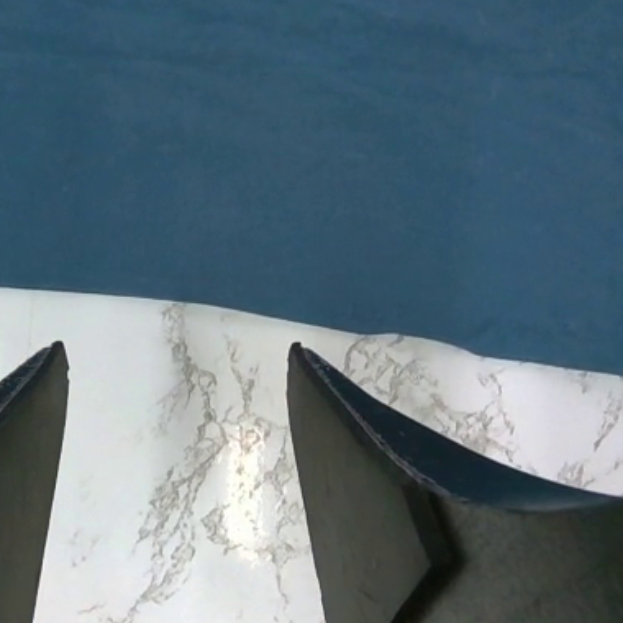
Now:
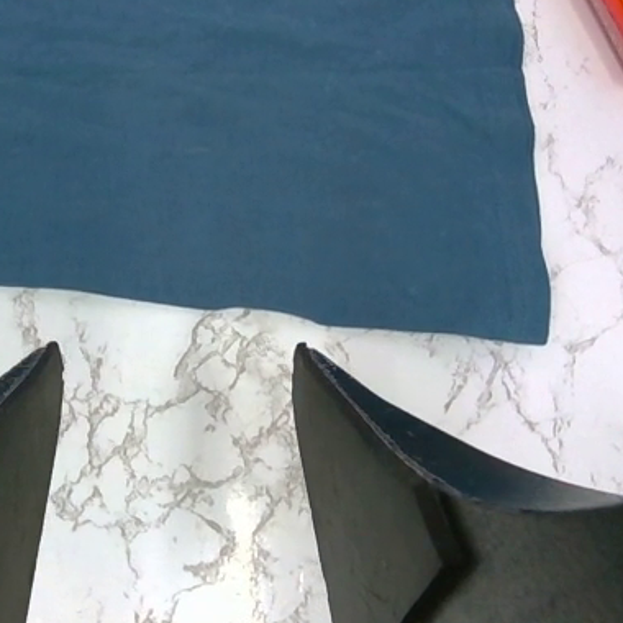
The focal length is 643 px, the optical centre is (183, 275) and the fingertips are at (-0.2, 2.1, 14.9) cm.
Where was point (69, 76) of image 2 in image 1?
[219, 65]
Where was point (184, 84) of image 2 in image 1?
[342, 81]
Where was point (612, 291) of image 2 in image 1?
out of view
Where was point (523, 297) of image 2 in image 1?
out of view
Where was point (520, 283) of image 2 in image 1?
out of view
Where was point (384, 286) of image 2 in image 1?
[543, 318]
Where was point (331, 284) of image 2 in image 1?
[489, 313]
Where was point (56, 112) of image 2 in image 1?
[205, 106]
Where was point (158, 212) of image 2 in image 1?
[313, 225]
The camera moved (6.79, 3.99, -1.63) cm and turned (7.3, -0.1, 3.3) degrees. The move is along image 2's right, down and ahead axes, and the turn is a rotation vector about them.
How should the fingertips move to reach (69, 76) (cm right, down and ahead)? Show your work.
In image 1: (219, 65)
Lens distortion: small
Corrected for the turn = (219, 65) rotated by (-7.3, 0.1, -3.3) degrees = (209, 151)
Shift in x = 209 - 69 = 140 px
Pixels from centre = 209 - 183 = 26 px
Depth = (focal length * move right - pixels from centre * move ahead) / shift = (643 * 6.79 - 26 * (-1.63)) / 140 = (4365.97 - (-42.38)) / 140 = 4408.35 / 140 = 31.5 cm
Right of the camera = (x - centre x) * depth / focal length = (69 - 183) * 31.5 / 643 = -5.6 cm
Down from the camera = (y - centre y) * depth / focal length = (76 - 275) * 31.5 / 643 = -9.7 cm
From the fingertips = (right, down, depth) - fingertips = (-5.6, -9.7, 31.5) - (-0.2, 2.1, 14.9) = (-5.4, -11.8, 16.6) cm
Between the fingers? no
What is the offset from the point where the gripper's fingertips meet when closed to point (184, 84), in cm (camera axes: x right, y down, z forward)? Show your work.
In image 1: (342, 81)
Lens distortion: small
Corrected for the turn = (342, 81) rotated by (-7.3, 0.1, -3.3) degrees = (330, 159)
Shift in x = 330 - 184 = 146 px
Pixels from centre = 330 - 183 = 147 px
Depth = (focal length * move right - pixels from centre * move ahead) / shift = (643 * 6.79 - 147 * (-1.63)) / 146 = (4365.97 - (-239.61)) / 146 = 4605.58 / 146 = 31.5 cm
Right of the camera = (x - centre x) * depth / focal length = (184 - 183) * 31.5 / 643 = 0.0 cm
Down from the camera = (y - centre y) * depth / focal length = (84 - 275) * 31.5 / 643 = -9.4 cm
From the fingertips = (right, down, depth) - fingertips = (0.0, -9.4, 31.5) - (-0.2, 2.1, 14.9) = (0.2, -11.5, 16.6) cm
Between the fingers? no
